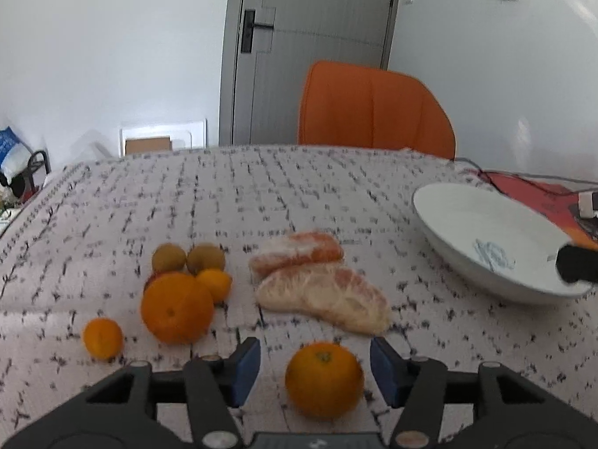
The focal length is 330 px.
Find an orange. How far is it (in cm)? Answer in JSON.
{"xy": [323, 380], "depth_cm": 12.9}
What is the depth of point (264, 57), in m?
1.38
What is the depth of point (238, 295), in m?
0.22
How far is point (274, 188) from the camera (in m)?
0.36
